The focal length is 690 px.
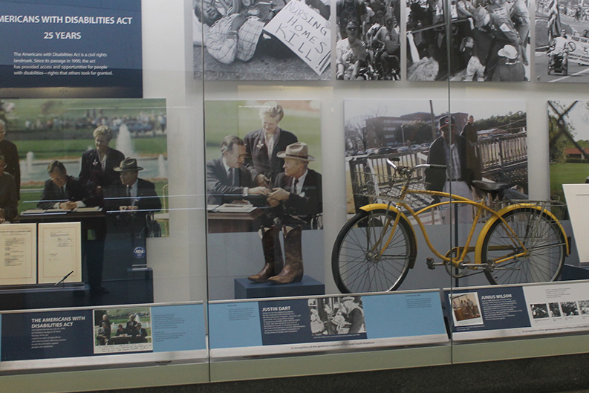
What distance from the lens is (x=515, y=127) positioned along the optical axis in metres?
4.04

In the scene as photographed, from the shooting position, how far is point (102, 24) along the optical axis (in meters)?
3.46

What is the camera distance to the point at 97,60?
3447 millimetres

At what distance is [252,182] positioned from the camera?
12.1 ft

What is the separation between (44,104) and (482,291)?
244 cm

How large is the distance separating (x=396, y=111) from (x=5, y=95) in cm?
199

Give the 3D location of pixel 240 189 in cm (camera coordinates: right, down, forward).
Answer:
(-28, -4, 365)

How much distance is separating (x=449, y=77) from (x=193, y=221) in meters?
1.62

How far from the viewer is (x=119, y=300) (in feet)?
11.5

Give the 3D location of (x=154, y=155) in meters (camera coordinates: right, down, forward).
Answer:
(-0.70, -0.20, 3.51)

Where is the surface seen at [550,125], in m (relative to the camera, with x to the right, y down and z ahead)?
(1.56, -0.43, 4.09)

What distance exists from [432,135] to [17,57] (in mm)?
2169

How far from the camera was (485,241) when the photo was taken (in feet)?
13.3

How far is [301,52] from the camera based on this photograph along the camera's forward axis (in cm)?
372

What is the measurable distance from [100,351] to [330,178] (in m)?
1.47

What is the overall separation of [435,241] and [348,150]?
75 centimetres

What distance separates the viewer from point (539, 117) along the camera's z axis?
407cm

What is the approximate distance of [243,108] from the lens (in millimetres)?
3632
